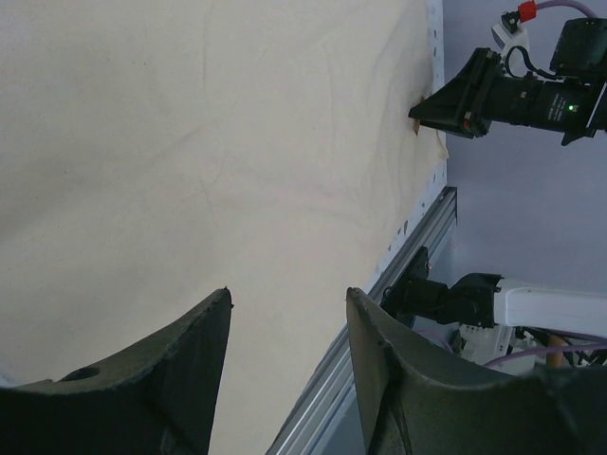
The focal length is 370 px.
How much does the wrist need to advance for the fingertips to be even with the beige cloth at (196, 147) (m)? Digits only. 0.135
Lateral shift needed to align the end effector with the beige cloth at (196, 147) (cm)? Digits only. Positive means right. -7.0
